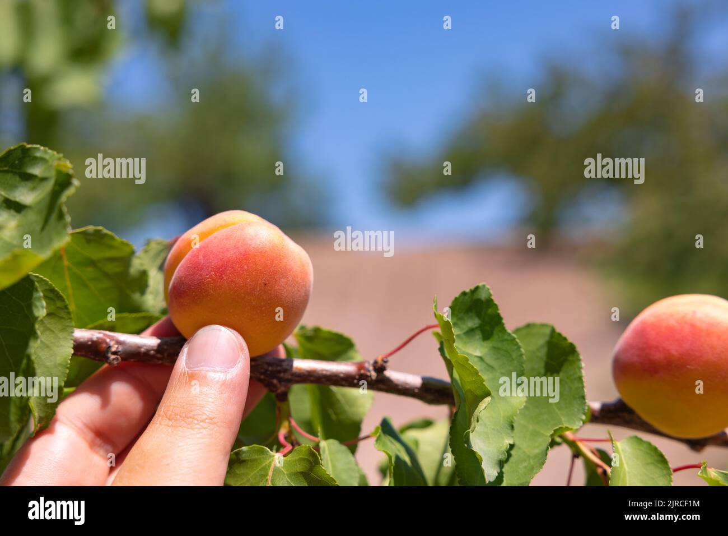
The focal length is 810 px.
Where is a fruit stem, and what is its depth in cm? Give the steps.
Position in the image: (403, 344)
Endpoints: (374, 363), (438, 324)
Apparent size = √((438 - 374)² + (363 - 324)²) = 75 px
True size ≈ 2.4 cm
Depth = focal length × true size / apparent size = 810 × 2.4 / 75 = 25.9 cm
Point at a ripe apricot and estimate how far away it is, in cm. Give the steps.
Position in the image: (239, 279)
Endpoints: (166, 262), (307, 297)
Apparent size = √((307 - 166)² + (297 - 262)²) = 145 px
True size ≈ 4.5 cm
Depth = focal length × true size / apparent size = 810 × 4.5 / 145 = 25.1 cm
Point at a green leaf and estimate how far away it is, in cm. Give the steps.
Position in the image: (477, 382)
Endpoints: (476, 287), (483, 483)
Apparent size = √((483 - 476)² + (483 - 287)²) = 196 px
True size ≈ 5.9 cm
Depth = focal length × true size / apparent size = 810 × 5.9 / 196 = 24.4 cm
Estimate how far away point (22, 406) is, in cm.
23.0
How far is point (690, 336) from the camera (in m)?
0.271
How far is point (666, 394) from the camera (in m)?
0.272
